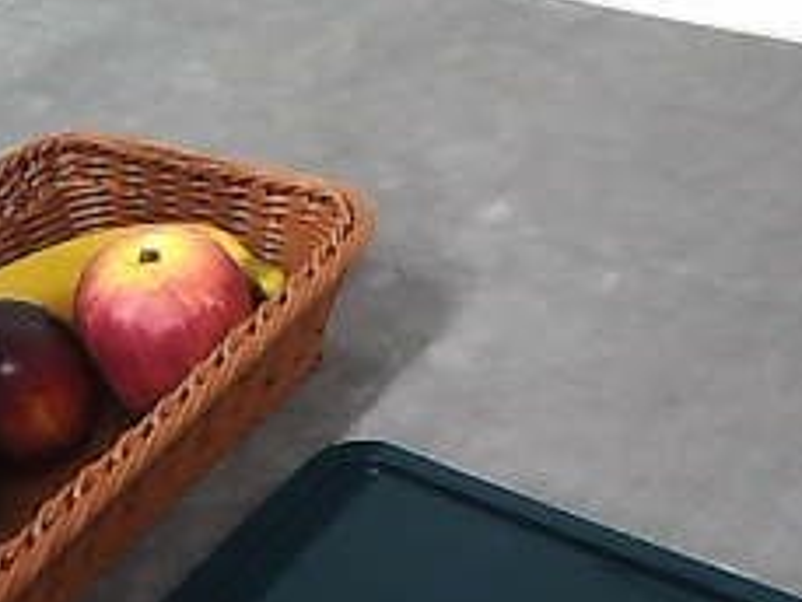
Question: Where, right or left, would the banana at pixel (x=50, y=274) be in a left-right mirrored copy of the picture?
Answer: right

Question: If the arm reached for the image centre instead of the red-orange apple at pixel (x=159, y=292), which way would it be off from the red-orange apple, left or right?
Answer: right

